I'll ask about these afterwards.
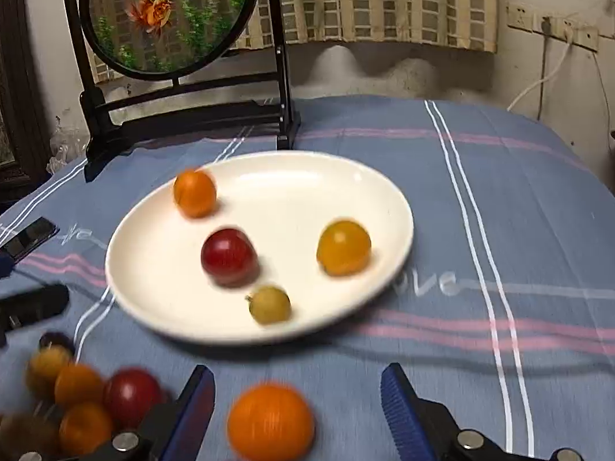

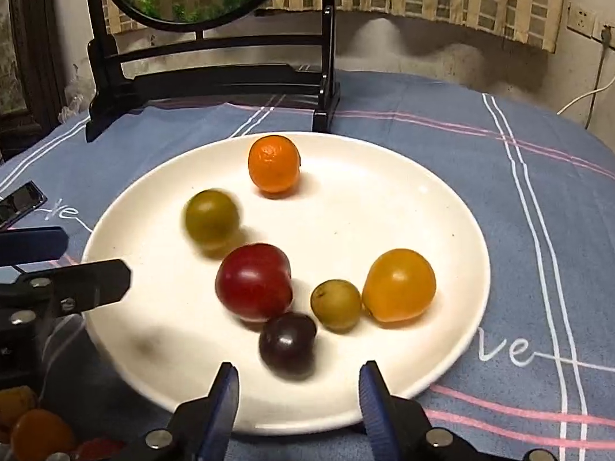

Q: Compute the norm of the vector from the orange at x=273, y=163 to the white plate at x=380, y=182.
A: 8.5 centimetres.
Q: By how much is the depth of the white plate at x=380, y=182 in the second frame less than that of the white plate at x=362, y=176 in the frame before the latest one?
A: 5.8 centimetres.
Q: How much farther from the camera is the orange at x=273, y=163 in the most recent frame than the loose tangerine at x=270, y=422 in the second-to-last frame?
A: 9.7 centimetres.
